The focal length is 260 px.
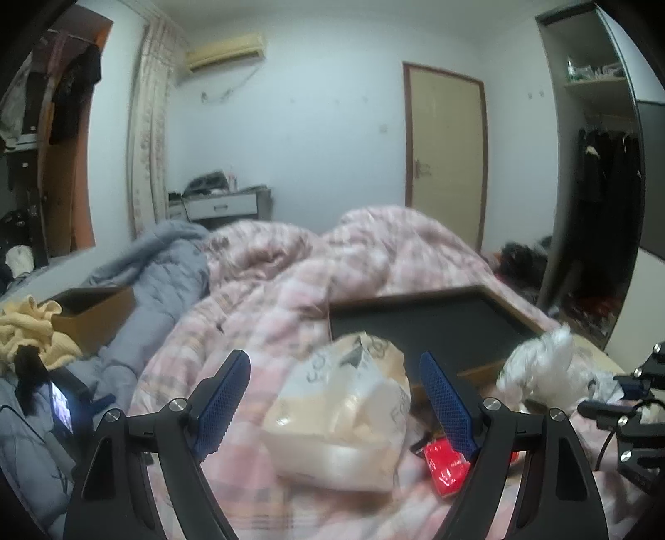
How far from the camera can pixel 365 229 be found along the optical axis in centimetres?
64.5

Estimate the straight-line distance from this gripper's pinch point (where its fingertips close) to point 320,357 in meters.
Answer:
0.070

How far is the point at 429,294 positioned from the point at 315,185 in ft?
5.900

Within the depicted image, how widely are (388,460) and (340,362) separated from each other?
0.268 feet

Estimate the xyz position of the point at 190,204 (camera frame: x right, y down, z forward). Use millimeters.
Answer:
(-1083, -581, 1642)

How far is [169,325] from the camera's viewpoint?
446 mm

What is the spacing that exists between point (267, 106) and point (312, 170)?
0.697 m

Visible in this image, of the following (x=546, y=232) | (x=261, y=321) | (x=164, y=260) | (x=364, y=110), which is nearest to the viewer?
(x=261, y=321)

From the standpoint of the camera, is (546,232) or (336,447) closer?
(336,447)

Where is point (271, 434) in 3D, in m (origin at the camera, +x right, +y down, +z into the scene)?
(-0.040, 0.096, 0.139)

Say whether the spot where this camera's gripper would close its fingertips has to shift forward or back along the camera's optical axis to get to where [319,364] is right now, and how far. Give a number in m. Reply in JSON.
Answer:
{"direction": "forward", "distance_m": 0.057}

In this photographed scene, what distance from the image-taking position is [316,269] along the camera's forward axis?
482 millimetres

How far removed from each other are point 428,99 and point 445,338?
7.340 ft

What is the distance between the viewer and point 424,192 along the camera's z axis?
6.736 feet

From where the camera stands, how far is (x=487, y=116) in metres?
1.726

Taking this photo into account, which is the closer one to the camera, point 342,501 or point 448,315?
point 342,501

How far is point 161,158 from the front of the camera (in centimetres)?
141.4

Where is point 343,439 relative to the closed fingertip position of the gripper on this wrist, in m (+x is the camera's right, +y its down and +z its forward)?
(0.005, 0.059, 0.002)

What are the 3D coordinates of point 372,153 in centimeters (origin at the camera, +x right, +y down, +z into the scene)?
(30.9, -106.7, 192.8)

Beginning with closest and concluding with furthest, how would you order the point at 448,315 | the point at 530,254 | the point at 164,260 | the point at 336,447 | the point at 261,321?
the point at 336,447
the point at 261,321
the point at 448,315
the point at 164,260
the point at 530,254

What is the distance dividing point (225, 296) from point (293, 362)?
34.7 centimetres

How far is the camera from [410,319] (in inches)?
16.15

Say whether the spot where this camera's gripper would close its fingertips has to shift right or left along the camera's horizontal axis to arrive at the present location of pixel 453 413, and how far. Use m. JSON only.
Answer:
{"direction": "right", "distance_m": 0.042}

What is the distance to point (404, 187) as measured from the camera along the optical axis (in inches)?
81.08

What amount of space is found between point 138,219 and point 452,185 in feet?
8.217

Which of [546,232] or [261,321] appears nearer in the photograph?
[261,321]

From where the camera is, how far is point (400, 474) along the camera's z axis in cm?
15.8
